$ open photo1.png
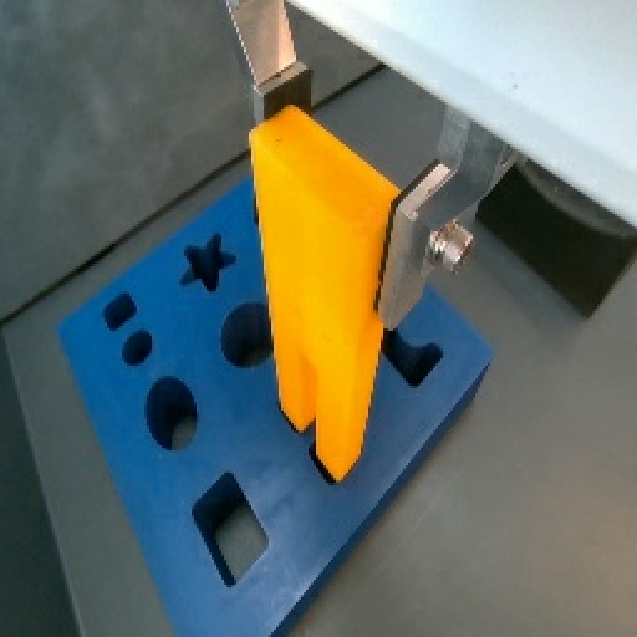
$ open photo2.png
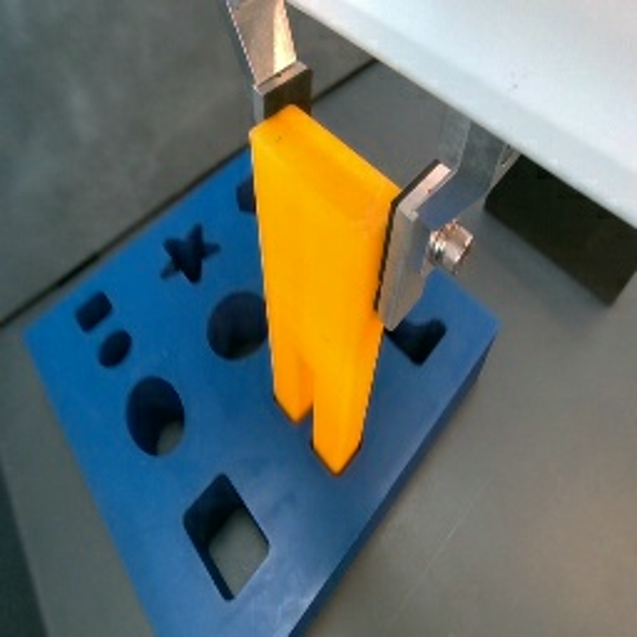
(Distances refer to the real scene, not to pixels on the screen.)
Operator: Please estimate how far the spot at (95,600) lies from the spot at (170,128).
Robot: Roughly 30.7 cm.
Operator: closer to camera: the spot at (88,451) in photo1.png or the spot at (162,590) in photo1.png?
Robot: I'd say the spot at (162,590) in photo1.png.
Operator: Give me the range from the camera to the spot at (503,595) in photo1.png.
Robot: Around 24.4 cm.
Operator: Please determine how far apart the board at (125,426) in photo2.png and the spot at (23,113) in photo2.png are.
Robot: Best guess: 24.5 cm.
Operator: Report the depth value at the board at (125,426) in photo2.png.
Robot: The camera is 23.0 cm from the board at (125,426) in photo2.png.
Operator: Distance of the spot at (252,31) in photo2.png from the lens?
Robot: Close to 11.7 cm.
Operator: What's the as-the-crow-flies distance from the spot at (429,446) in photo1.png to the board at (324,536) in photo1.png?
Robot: Estimated: 8.7 cm.
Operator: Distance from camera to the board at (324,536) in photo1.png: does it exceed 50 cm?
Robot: No
